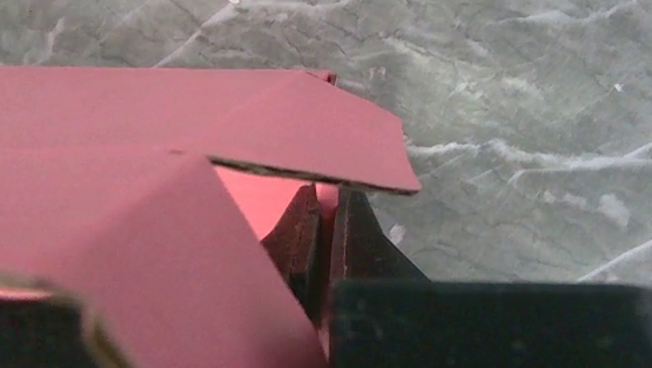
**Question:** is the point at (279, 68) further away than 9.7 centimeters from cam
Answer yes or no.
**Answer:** yes

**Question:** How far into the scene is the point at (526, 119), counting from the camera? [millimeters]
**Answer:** roughly 138 millimeters

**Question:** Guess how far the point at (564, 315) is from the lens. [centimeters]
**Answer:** roughly 3.3 centimeters

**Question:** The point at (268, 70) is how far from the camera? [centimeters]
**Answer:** roughly 13.8 centimeters

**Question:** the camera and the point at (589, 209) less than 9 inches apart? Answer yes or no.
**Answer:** yes

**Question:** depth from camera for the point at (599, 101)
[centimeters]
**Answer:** roughly 13.3 centimeters

